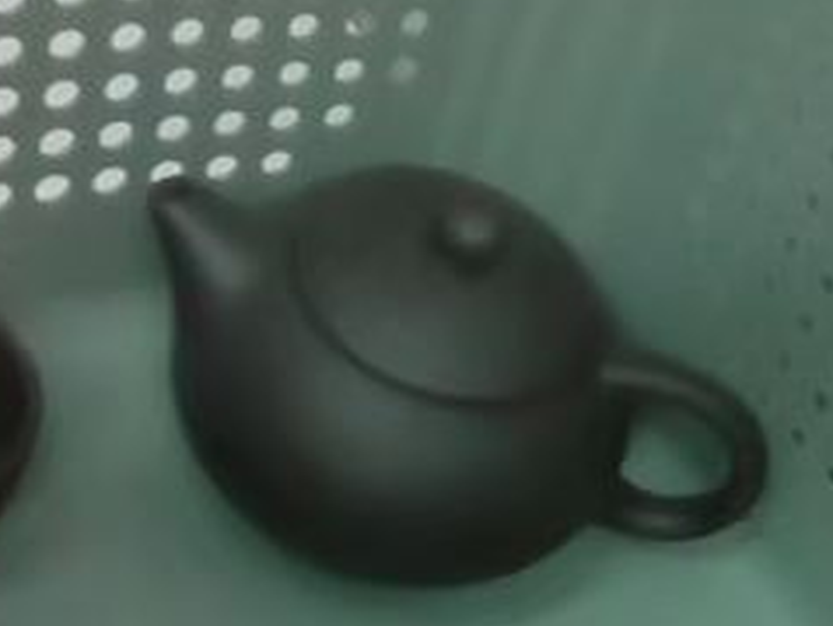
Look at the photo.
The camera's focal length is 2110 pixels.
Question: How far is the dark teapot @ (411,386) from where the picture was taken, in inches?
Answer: 13.6 inches

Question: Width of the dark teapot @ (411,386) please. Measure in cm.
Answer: 8.6 centimetres

